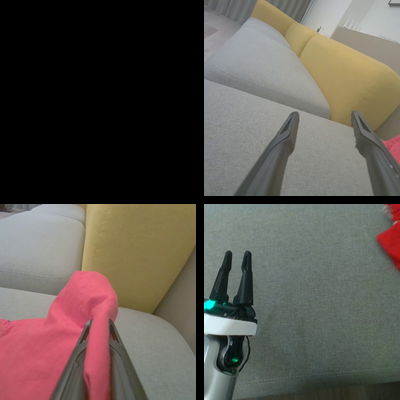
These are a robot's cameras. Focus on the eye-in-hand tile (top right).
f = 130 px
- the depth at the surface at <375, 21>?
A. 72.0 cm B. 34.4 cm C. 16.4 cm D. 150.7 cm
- D.
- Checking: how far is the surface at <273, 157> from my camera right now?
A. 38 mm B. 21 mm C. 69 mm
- C.
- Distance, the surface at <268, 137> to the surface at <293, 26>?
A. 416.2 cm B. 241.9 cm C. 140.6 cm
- B.
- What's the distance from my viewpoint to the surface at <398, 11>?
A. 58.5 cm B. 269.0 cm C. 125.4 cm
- C.
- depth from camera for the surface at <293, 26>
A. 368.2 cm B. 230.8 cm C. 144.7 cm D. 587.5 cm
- B.
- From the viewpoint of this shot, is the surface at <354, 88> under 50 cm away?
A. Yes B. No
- B.
